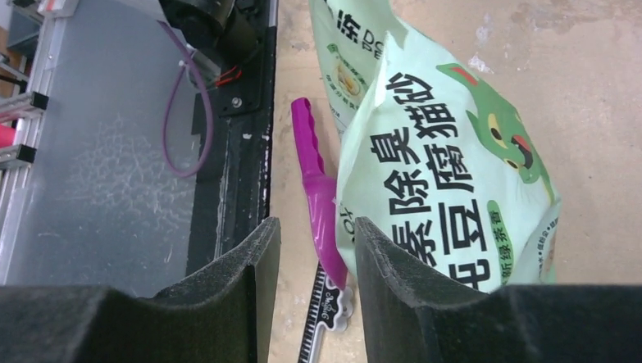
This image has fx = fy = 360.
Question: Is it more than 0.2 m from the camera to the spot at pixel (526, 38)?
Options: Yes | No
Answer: Yes

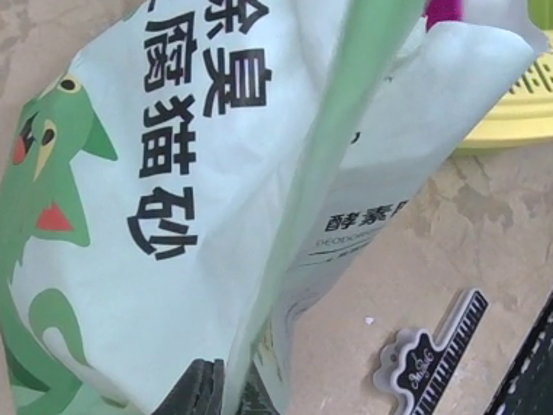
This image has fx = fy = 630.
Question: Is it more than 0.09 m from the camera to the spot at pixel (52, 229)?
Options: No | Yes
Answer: Yes

